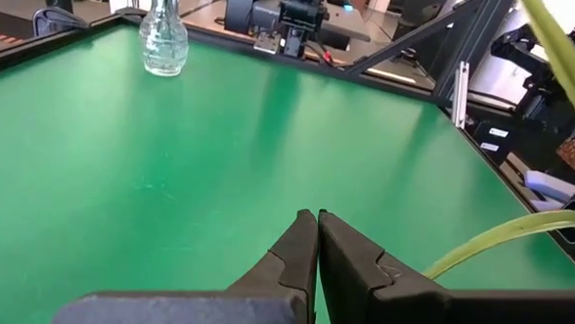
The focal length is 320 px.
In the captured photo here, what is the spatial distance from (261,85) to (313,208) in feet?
1.039

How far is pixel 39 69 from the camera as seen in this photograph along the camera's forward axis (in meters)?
0.433

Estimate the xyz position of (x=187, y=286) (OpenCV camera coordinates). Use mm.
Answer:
(-70, 87, 220)

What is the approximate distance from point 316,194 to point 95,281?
22.0 cm

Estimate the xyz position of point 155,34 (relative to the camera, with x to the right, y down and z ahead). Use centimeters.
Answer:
(-19.8, -19.1, 47.9)

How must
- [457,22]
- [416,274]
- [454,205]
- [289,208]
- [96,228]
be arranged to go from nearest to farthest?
[416,274] < [96,228] < [289,208] < [454,205] < [457,22]

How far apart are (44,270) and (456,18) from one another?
77.4 centimetres

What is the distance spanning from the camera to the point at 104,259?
0.728ft

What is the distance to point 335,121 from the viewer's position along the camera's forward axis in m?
0.525

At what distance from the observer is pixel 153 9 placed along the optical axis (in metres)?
0.470

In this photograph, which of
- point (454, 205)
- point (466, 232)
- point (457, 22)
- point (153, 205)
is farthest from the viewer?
point (457, 22)

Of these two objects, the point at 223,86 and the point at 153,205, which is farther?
the point at 223,86

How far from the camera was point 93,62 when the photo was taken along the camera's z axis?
1.606ft

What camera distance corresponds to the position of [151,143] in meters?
0.356

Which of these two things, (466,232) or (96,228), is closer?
(96,228)

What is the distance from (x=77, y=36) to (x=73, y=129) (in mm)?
296

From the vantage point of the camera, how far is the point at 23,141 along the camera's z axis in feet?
1.007

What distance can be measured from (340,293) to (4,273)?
0.234m

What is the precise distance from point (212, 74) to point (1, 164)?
347 mm

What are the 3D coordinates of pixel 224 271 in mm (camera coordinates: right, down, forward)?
(-48, 83, 238)

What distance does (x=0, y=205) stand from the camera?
24.1 cm

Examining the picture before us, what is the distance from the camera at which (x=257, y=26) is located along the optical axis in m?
0.967

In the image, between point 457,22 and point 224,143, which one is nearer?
point 224,143
